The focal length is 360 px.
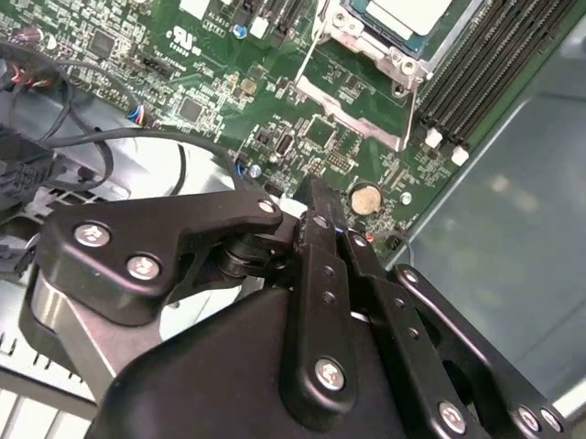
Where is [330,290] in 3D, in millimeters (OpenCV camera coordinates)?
(9, 17, 85)

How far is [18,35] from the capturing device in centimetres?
20.2

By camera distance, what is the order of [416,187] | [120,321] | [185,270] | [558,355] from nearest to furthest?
[120,321] < [185,270] < [558,355] < [416,187]

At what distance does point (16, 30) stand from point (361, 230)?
0.783 ft

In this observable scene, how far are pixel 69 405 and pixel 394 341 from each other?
21.1 cm

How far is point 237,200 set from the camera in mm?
109

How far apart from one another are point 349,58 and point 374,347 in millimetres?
175

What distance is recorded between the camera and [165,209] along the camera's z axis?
8.8 centimetres

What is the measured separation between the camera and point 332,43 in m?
0.205

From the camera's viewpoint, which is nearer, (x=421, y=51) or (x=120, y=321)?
(x=120, y=321)

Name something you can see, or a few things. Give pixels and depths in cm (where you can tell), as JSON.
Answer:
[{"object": "silvery square cpu", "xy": [412, 14], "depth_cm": 19.3}, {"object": "black cables", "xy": [137, 133]}, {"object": "silver coin battery", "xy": [363, 198], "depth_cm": 23.8}]

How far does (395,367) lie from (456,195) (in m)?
0.180

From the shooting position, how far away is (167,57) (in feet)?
0.682

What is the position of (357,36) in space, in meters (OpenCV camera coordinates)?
(0.036, -0.100, 0.198)

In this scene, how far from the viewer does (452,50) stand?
0.678 feet

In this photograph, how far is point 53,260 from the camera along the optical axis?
0.064 metres

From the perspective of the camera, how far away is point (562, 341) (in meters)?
0.122

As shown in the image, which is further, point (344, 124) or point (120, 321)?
point (344, 124)
